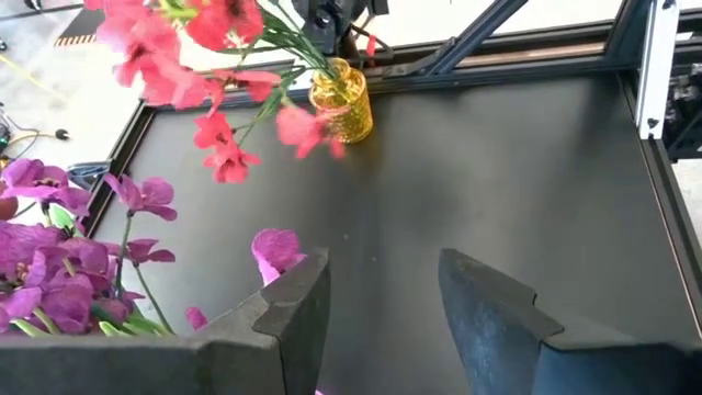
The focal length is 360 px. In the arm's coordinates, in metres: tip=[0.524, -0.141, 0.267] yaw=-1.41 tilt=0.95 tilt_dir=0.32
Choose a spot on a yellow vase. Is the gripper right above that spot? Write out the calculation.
Yellow vase: at (335, 93)
Going straight down, the gripper lands at: (427, 376)
Offset right in the image: about -0.075 m
Offset up in the image: about 0.307 m
Image right, in the arm's axes = (cos(yaw), sin(yaw)) = (cos(-1.41), sin(-1.41)) = (0.160, -0.987)
Image up, in the arm's axes = (-sin(yaw), cos(yaw)) = (0.987, 0.160)
Move = offset right * image right + offset up * image up = -0.075 * (0.160, -0.987) + 0.307 * (0.987, 0.160) = (0.291, 0.123) m
Goal = tip + move = (0.524, -0.141) + (0.291, 0.123) = (0.815, -0.018) m
Distance to move = sqrt(0.291^2 + 0.123^2) = 0.316 m
Lined up (within 0.02 m)? 0.316 >= 0.02, so no
